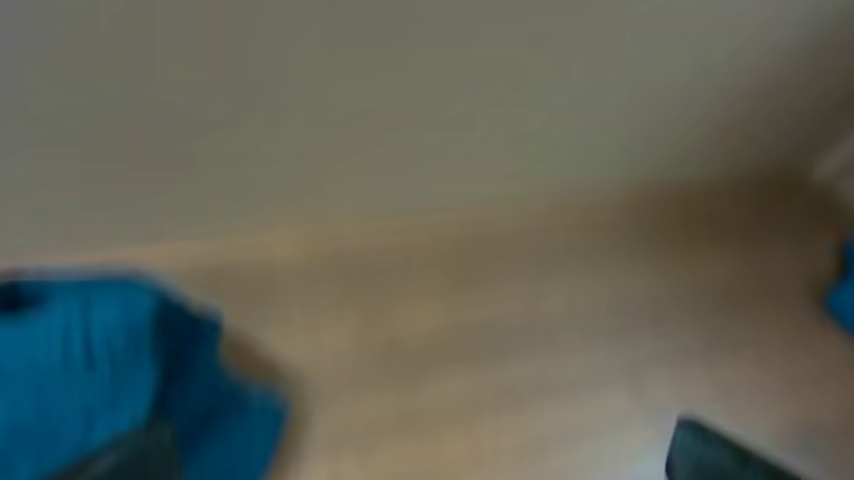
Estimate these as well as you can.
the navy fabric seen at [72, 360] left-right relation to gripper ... left
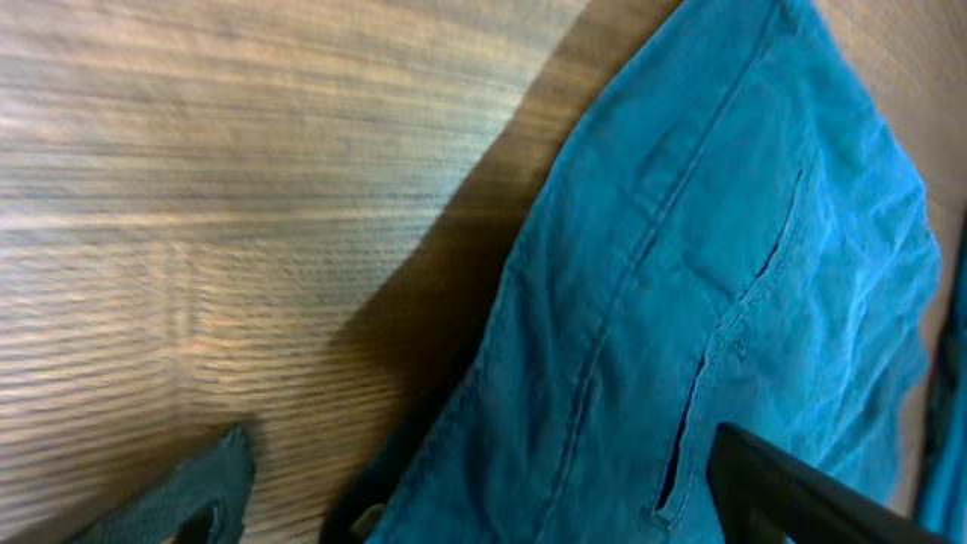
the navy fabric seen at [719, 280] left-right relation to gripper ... right
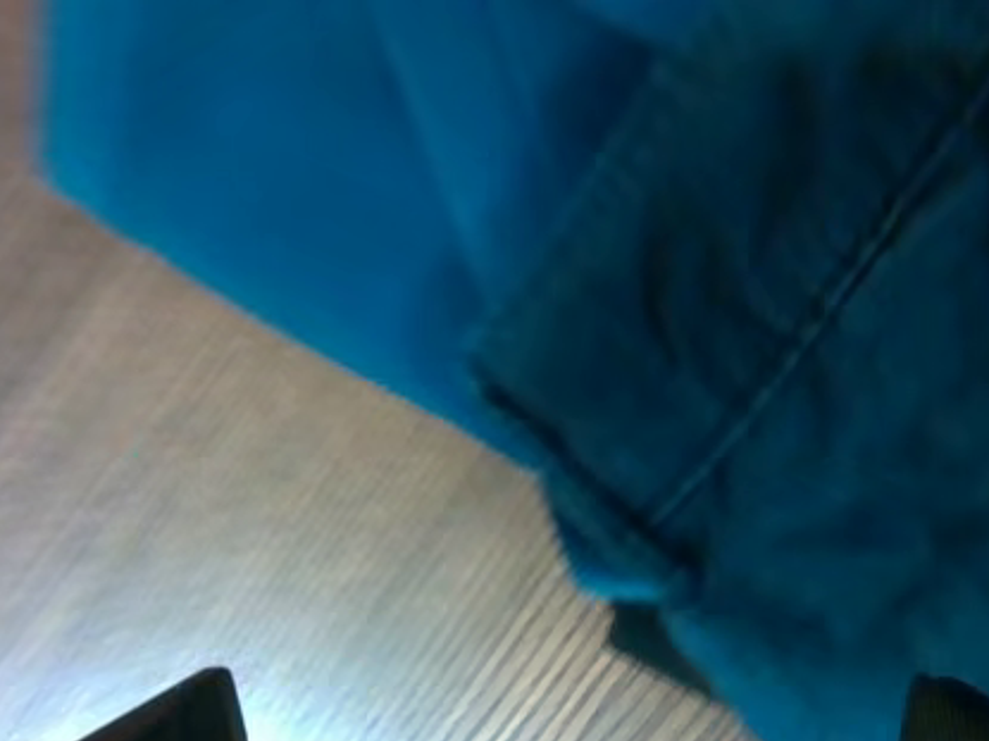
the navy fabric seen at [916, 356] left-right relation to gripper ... right
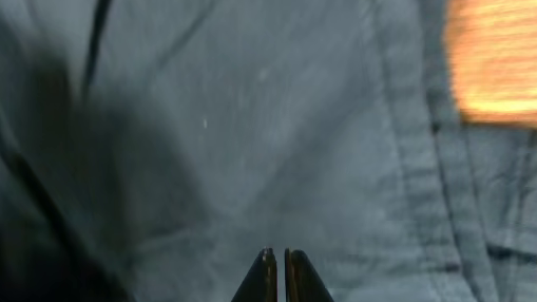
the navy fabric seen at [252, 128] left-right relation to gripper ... left
